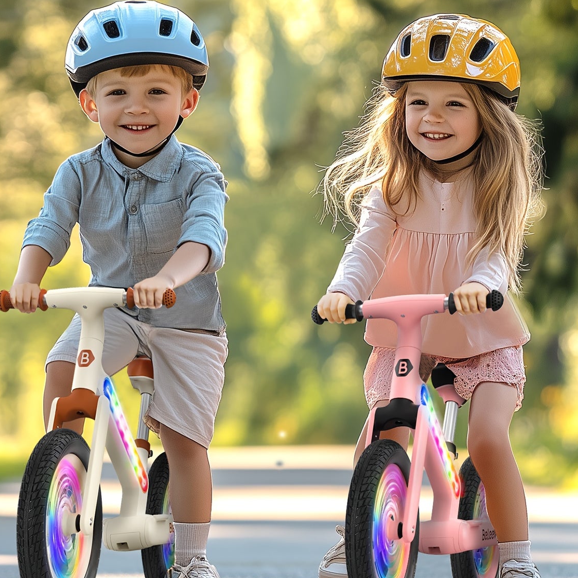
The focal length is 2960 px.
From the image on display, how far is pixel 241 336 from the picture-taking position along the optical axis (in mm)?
64806

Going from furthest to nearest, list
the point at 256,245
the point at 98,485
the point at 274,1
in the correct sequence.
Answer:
1. the point at 256,245
2. the point at 274,1
3. the point at 98,485

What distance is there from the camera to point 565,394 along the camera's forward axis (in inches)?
1986

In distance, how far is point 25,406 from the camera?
2293 inches

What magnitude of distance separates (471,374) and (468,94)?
924 millimetres

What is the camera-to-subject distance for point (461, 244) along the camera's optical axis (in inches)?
369

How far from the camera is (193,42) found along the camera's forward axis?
376 inches

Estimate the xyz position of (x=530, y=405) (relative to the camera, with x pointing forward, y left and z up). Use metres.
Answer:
(52.56, -4.29, -2.07)

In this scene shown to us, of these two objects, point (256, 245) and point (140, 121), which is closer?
point (140, 121)

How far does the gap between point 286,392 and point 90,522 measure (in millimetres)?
47992

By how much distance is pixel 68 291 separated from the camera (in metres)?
8.61

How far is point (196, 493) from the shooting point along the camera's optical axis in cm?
943

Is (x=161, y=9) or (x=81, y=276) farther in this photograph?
(x=81, y=276)

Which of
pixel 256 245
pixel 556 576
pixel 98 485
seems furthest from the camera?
pixel 256 245

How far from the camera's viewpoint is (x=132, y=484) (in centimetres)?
911

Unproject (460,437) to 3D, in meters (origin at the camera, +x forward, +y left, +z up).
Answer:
(44.39, -2.57, -2.23)

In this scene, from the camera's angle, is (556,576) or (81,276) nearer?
(556,576)

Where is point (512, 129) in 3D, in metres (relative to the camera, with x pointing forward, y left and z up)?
(9.61, -0.73, 0.52)

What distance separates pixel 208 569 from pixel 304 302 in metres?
43.8

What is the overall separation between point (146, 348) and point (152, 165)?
585 millimetres

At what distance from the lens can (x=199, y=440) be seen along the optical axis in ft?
31.0

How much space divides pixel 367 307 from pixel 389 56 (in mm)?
1350

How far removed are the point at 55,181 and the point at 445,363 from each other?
139cm
